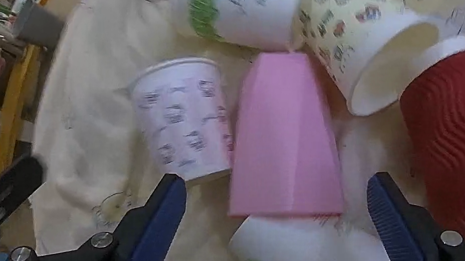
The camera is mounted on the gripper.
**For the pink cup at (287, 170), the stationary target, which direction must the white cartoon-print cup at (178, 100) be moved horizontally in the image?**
right

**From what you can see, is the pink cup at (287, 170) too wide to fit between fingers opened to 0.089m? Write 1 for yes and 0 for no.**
0

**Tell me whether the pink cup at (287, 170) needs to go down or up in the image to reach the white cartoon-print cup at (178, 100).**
up

